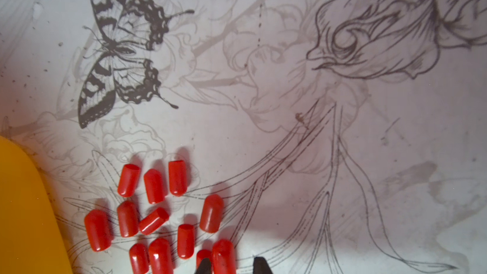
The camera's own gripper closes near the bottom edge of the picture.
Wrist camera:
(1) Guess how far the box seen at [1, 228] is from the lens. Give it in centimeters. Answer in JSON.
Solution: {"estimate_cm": 10.5}
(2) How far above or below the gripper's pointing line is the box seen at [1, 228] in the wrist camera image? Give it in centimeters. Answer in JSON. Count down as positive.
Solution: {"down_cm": -0.9}
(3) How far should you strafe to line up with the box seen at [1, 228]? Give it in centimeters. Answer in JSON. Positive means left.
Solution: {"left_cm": 12.4}
